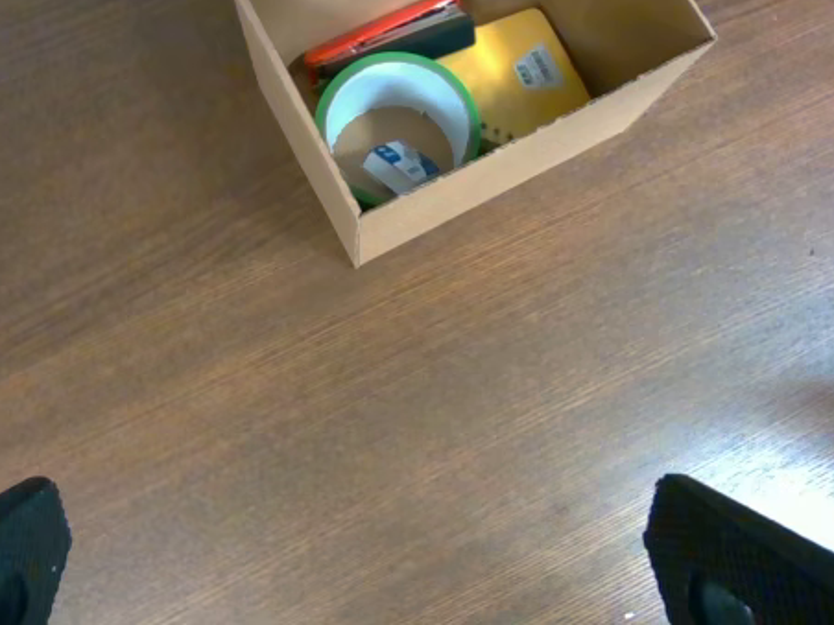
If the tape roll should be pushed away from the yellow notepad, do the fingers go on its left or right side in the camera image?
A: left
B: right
B
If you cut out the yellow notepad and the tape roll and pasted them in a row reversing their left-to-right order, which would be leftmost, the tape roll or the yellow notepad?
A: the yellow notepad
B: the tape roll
A
